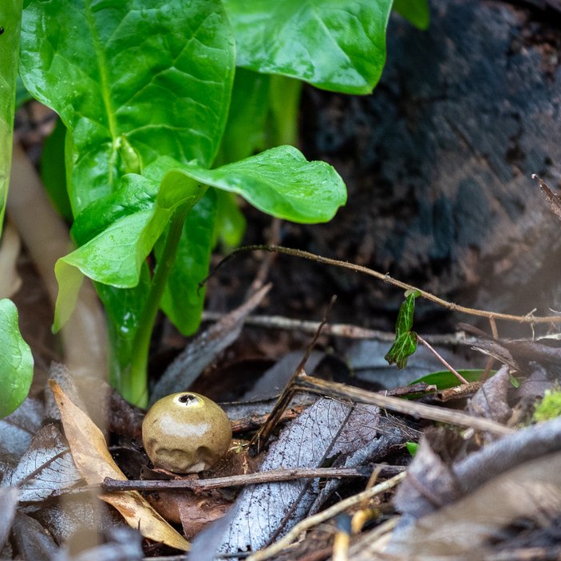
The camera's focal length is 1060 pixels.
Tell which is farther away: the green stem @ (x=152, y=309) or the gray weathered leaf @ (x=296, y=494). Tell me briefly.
Probably the green stem.
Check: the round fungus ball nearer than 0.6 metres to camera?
Yes
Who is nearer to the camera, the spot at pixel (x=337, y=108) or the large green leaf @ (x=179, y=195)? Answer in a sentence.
Pretty sure it's the large green leaf @ (x=179, y=195).
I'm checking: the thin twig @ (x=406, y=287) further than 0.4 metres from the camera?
No
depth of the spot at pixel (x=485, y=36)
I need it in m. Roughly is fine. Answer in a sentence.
The camera is 0.33 metres from the spot at pixel (x=485, y=36).
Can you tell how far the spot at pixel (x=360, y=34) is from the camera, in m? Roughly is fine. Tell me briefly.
Looks like 0.28 metres.
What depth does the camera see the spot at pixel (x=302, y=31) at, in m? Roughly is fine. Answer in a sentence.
Its depth is about 0.29 metres.
